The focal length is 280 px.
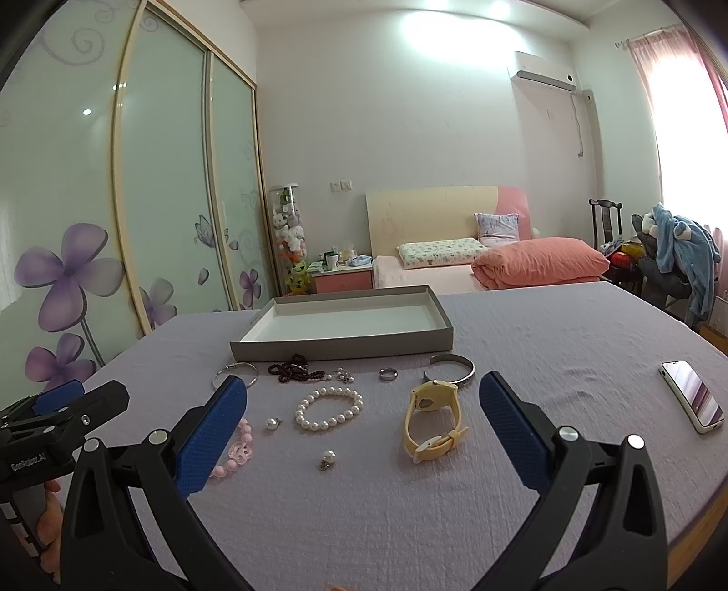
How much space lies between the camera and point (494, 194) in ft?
7.136

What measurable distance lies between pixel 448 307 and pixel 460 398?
263mm

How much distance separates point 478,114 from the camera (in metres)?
2.013

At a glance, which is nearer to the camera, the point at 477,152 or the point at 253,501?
the point at 253,501

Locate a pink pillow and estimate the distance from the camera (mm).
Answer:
(541, 263), 1148 mm

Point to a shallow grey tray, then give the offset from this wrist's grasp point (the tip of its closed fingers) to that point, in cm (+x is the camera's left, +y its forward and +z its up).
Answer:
(350, 348), offset (1.8, 24.3, -3.4)

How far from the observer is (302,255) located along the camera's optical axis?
2.272 metres

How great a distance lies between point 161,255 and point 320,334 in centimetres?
103.9

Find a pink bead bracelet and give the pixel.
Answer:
(237, 449)

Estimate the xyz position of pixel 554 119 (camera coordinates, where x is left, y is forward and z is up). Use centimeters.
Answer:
(-196.8, 194.7, 181.3)

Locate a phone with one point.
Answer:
[694,400]

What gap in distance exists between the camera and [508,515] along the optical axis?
13.4 centimetres

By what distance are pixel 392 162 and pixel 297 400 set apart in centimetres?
228.7

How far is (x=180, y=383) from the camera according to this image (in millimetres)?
341

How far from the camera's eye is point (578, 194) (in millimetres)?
2165

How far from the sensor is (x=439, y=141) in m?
2.115

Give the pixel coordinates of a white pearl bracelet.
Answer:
(328, 409)

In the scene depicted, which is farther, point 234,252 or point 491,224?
point 491,224

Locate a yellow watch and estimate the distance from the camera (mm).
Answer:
[432, 420], 251 mm

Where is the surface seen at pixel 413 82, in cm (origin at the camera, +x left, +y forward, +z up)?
(-45.0, 195.1, 190.0)

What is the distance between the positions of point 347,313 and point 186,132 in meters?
1.456

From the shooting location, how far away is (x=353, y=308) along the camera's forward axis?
1.822 feet

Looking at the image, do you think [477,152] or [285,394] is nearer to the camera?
[285,394]
